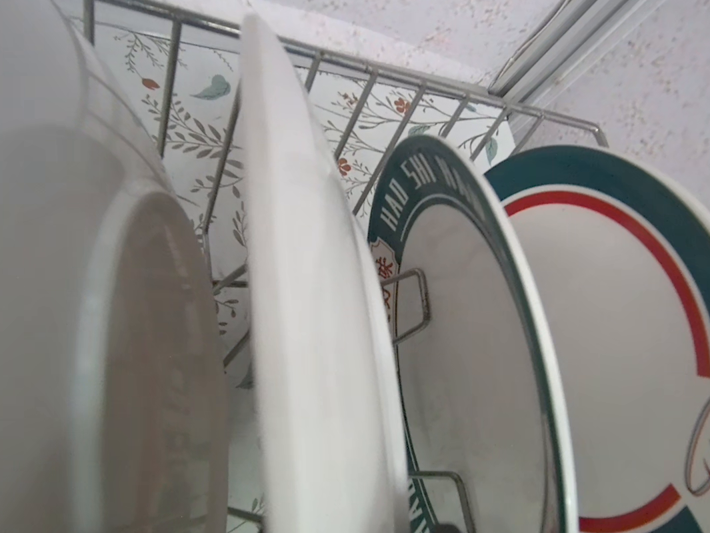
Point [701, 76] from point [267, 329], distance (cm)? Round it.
roughly 43 centimetres
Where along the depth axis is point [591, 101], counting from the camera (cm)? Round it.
The depth is 43 centimetres.
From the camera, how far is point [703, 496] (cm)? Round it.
Its depth is about 14 centimetres.
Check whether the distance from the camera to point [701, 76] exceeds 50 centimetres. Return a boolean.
False
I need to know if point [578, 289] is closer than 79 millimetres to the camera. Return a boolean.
False
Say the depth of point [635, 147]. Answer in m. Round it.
Point [635, 147] sits about 0.40 metres away.
